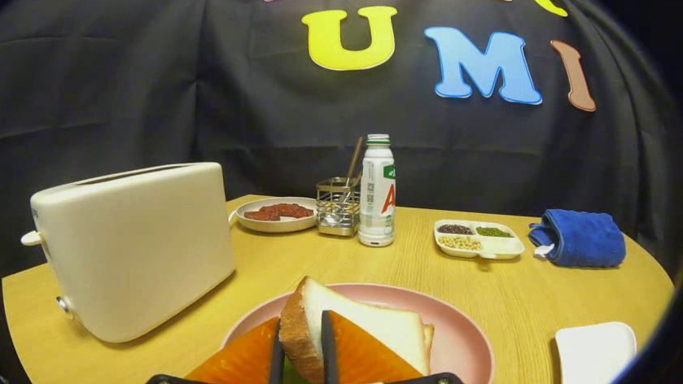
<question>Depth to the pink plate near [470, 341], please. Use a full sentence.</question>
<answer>In camera coordinates, the pink plate near [470, 341] has a depth of 18.1 cm.</answer>
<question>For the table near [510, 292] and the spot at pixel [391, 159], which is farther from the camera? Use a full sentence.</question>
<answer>Comparing the spot at pixel [391, 159] and the table near [510, 292], the more distant object is the spot at pixel [391, 159].</answer>
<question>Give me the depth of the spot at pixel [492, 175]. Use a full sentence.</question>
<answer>From where the picture was taken, the spot at pixel [492, 175] is about 69.1 cm away.</answer>
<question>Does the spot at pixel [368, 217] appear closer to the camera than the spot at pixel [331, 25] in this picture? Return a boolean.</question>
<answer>true</answer>
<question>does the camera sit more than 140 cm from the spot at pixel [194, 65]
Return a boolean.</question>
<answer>false</answer>
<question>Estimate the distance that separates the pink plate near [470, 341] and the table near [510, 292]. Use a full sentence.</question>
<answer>From the pink plate near [470, 341] to the table near [510, 292] it is 14.6 cm.</answer>
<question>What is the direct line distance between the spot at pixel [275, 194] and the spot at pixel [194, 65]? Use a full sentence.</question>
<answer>The straight-line distance between the spot at pixel [275, 194] and the spot at pixel [194, 65] is 68.8 cm.</answer>
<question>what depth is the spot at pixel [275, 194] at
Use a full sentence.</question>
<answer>From where the picture was taken, the spot at pixel [275, 194] is about 86.7 cm away.</answer>
